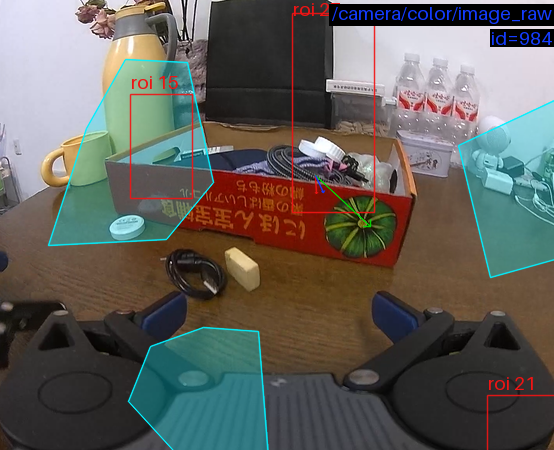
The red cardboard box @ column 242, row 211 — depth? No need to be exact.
About 26 centimeters
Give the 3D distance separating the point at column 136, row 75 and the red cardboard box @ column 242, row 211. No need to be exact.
About 36 centimeters
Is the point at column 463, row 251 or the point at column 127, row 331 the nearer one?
The point at column 127, row 331
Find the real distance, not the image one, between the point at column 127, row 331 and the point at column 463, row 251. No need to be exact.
About 30 centimeters
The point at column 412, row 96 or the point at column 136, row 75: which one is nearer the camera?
The point at column 136, row 75
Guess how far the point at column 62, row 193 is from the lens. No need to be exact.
About 39 centimeters
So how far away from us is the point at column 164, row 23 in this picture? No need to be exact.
About 44 centimeters
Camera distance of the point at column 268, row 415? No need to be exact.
About 5 centimeters
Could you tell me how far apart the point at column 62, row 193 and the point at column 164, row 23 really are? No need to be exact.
About 38 centimeters
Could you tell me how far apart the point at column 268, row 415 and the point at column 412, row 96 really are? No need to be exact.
About 58 centimeters
